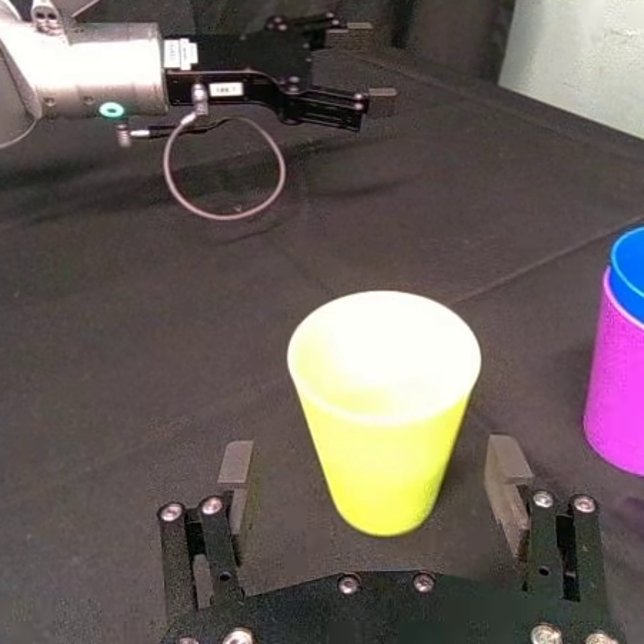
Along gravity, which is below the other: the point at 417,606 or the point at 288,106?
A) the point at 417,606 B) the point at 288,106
B)
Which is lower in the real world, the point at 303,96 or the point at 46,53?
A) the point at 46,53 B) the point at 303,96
B)
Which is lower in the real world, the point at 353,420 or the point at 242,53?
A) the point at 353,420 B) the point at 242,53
A)
